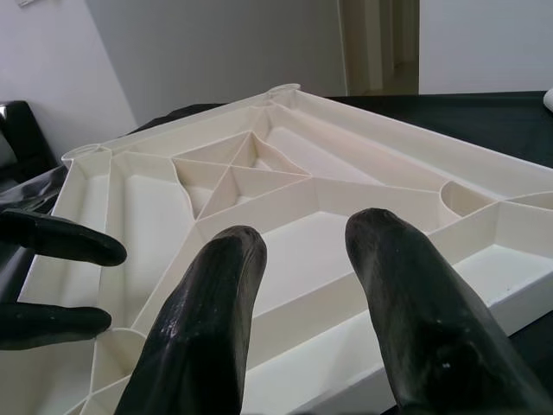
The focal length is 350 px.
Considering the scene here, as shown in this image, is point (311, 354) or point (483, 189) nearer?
point (311, 354)

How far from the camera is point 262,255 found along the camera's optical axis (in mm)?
97

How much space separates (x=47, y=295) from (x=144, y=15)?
2.660 ft

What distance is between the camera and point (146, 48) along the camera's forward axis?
85.6 cm

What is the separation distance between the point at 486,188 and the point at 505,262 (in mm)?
59

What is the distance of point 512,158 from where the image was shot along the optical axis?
19.9cm

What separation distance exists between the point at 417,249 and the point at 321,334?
0.10 meters

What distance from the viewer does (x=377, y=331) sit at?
0.08 meters

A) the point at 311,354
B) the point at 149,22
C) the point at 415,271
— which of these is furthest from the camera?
the point at 149,22

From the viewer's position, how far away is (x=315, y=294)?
0.15 m

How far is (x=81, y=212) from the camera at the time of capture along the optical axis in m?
0.33

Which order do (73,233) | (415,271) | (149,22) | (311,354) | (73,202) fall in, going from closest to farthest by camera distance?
(415,271) < (311,354) < (73,233) < (73,202) < (149,22)

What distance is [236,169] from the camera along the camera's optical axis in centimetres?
28.9

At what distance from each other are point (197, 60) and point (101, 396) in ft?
2.83

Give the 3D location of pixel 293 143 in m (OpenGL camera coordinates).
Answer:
(0.018, 0.066, -0.391)

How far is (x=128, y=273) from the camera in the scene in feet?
0.79

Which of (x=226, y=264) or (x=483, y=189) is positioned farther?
(x=483, y=189)

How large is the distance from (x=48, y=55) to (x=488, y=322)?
1.09 m

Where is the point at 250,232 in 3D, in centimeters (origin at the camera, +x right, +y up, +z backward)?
(-0.7, -0.8, -9.6)

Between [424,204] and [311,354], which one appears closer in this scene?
[311,354]

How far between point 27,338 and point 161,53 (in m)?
0.85

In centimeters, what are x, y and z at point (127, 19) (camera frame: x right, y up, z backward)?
(-35.4, 43.6, -83.0)

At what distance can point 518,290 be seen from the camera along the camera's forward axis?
15.5 cm
